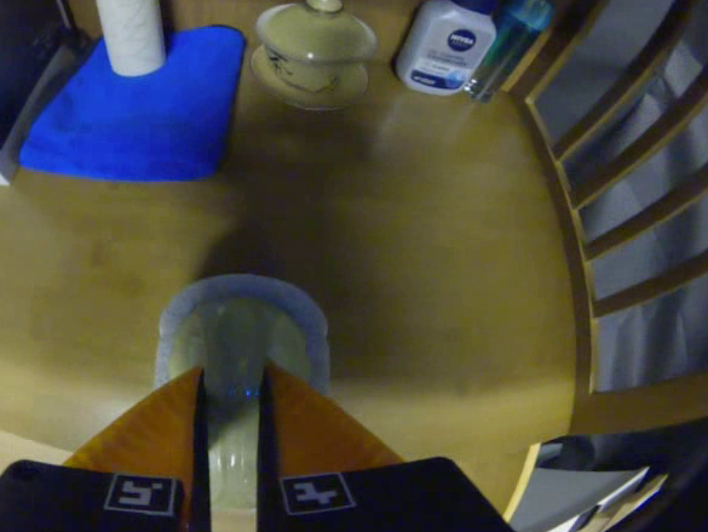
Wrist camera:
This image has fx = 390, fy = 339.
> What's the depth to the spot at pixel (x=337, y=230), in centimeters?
about 24.0 centimeters
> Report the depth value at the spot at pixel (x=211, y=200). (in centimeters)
about 22.2 centimeters
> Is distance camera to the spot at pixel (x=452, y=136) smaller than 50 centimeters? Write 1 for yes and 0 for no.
1
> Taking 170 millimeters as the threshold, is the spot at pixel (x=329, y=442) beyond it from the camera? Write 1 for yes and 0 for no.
0
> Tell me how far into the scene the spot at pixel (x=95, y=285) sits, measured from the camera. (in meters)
about 0.184 meters
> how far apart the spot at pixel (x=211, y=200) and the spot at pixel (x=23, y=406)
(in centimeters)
about 18.7 centimeters
